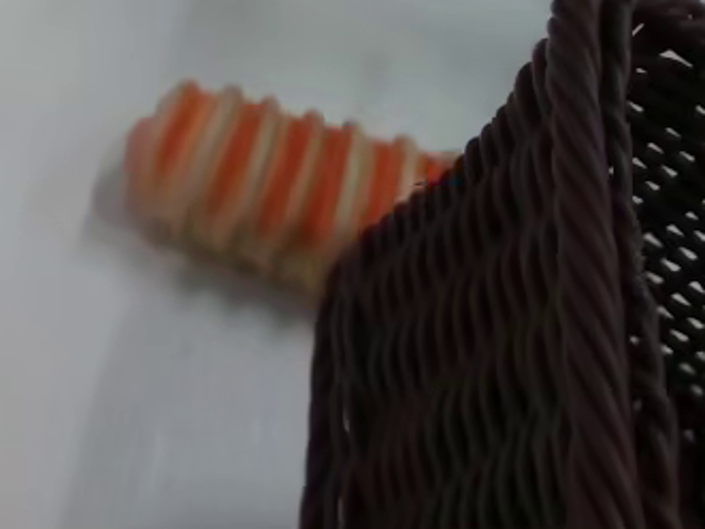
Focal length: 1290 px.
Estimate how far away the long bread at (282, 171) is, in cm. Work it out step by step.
Real span ≈ 5.8 cm
Edges: (246, 270), (303, 114)
Span in pixels = √((303 − 246)² + (270 − 114)²) = 166 px
Distance = focal length × real span / span in pixels = 1290 × 5.8 / 166 = 45.1 cm
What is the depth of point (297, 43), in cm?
54.1
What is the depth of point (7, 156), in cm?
46.0
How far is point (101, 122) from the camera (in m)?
0.482
